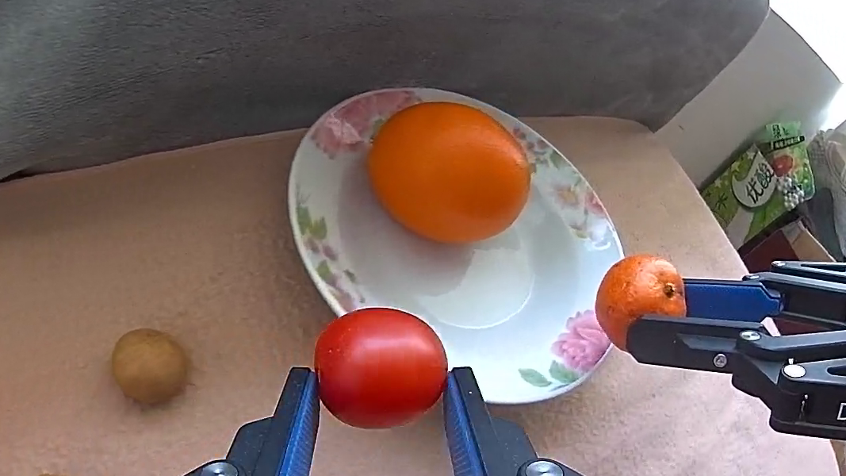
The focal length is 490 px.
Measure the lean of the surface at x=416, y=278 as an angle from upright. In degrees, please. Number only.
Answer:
86
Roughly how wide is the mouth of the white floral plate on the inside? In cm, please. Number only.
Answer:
16.5
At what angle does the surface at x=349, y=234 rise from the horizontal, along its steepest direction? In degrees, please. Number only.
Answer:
26
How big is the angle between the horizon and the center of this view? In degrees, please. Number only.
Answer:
50
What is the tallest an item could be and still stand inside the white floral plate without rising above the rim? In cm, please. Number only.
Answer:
2.5
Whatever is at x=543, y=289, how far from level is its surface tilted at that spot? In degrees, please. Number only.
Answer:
25
